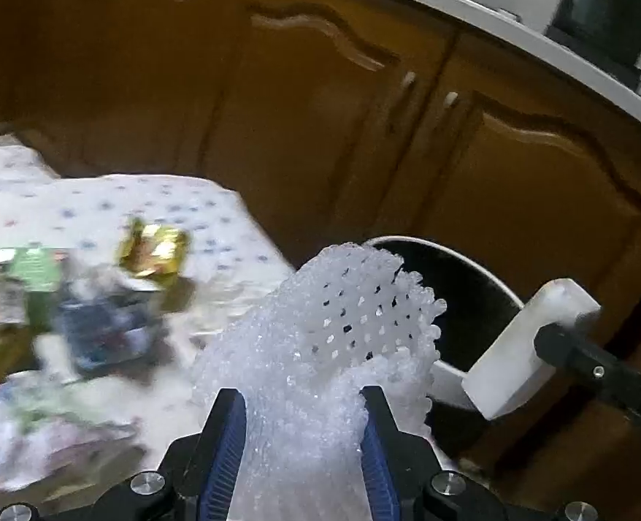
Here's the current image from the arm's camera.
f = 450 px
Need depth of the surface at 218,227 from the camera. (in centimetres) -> 39.9cm.
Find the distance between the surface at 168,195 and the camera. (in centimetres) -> 41.5cm.
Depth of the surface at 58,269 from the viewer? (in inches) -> 9.9in.
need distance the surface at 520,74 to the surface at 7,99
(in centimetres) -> 156.0cm.
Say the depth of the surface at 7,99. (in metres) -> 1.234m.
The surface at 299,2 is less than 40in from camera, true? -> Yes.
